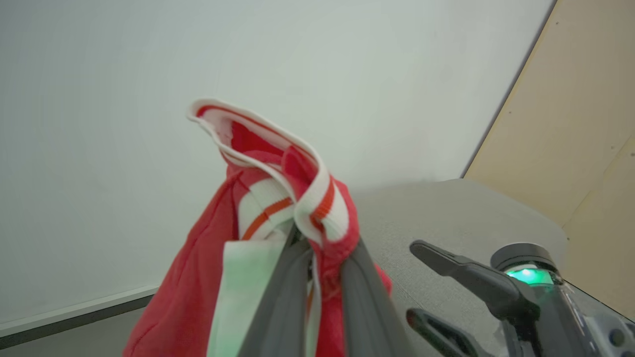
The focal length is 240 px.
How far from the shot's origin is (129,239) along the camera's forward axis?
0.508 m

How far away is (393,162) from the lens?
3.212ft

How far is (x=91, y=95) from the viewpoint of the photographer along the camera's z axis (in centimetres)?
37.1

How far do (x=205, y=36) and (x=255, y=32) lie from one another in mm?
97

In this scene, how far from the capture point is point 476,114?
120.9cm

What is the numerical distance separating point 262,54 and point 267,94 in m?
0.082

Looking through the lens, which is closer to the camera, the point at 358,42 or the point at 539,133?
the point at 358,42

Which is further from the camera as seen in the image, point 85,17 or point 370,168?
point 370,168

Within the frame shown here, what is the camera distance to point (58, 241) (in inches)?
16.87

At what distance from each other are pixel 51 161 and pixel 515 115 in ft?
5.135

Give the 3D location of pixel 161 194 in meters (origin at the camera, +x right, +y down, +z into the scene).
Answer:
(-0.332, 0.011, 0.508)

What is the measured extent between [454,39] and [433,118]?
0.938 ft

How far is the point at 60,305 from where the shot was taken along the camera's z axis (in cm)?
47.8

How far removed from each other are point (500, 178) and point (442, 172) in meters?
0.264

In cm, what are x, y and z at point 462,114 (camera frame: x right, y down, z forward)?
(68.1, -35.7, 113.3)

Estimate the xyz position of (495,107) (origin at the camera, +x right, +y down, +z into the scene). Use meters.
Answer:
(0.940, -0.437, 1.257)

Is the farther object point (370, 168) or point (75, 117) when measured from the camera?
point (370, 168)

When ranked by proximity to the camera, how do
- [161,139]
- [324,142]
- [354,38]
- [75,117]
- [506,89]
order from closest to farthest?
[75,117] → [161,139] → [354,38] → [324,142] → [506,89]

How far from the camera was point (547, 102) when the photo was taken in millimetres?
1002

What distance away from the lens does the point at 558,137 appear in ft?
3.181

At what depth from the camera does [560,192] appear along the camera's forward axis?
3.164 feet

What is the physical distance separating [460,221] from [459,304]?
0.355 metres

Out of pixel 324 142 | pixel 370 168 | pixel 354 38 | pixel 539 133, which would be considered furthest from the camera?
pixel 539 133
